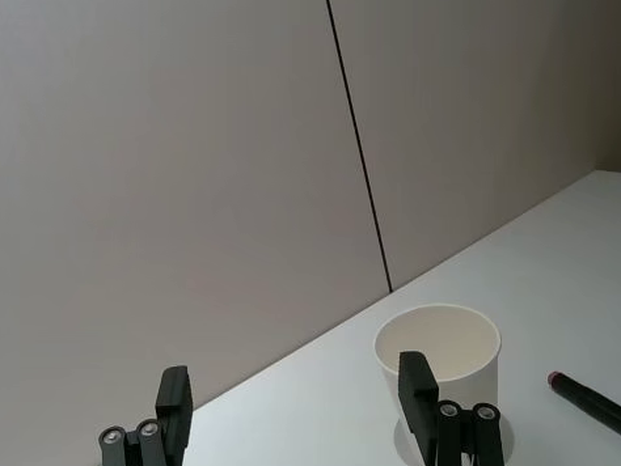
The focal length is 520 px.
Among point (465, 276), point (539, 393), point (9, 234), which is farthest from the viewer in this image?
point (465, 276)

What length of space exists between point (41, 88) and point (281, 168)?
235mm

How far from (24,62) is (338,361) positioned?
0.403 m

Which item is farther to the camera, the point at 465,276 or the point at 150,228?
the point at 465,276

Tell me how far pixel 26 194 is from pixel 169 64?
0.538ft

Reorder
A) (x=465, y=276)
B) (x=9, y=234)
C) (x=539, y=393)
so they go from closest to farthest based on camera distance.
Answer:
(x=9, y=234) < (x=539, y=393) < (x=465, y=276)

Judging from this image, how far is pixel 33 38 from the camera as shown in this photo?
380 millimetres

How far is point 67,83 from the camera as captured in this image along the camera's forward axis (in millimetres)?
401

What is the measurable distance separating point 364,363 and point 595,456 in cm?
20.8

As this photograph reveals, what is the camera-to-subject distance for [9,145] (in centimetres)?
38.9

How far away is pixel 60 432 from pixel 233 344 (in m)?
0.181

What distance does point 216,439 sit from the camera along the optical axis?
485 millimetres

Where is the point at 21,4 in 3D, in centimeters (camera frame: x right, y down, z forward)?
(-22.2, -17.5, 37.0)

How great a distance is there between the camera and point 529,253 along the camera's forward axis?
654 mm

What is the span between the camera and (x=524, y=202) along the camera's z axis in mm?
752

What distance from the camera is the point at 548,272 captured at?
0.610 meters

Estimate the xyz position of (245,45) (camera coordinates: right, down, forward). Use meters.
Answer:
(-0.061, -0.178, 0.477)

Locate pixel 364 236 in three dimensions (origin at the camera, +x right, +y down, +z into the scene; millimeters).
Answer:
(62, 3, 609)

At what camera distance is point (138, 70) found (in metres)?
0.429

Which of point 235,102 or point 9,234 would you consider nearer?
point 9,234

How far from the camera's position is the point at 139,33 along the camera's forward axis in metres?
0.423

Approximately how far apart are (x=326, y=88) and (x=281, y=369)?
0.989 feet

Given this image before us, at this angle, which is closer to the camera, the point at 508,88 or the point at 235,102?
the point at 235,102
